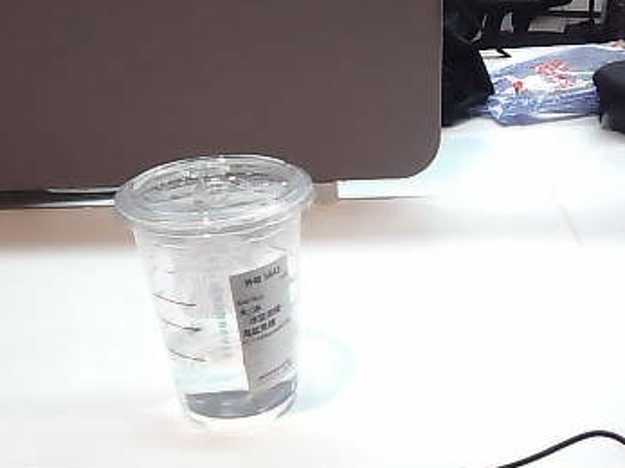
Question: What's the spatial distance between the spot at x=20, y=360 and the spot at x=168, y=236, in centimeters? No need to be exact.
Answer: about 19 cm

Question: What's the straight distance from the spot at x=177, y=22 over to the lined cup at x=220, y=292, in centimeters? No need to be exact.
Answer: about 37 cm

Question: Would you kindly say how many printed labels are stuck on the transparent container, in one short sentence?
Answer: There is one printed label on it.

Question: From this vantage point, how far off is the lined cup at x=220, y=292, in centimeters? No need to be exact.
Answer: about 38 cm

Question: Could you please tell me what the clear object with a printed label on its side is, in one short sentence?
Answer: It is a transparent plastic cup with a lid.

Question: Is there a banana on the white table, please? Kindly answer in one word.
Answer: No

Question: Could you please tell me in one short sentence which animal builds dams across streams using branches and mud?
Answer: Beavers build dams across streams using branches and mud.

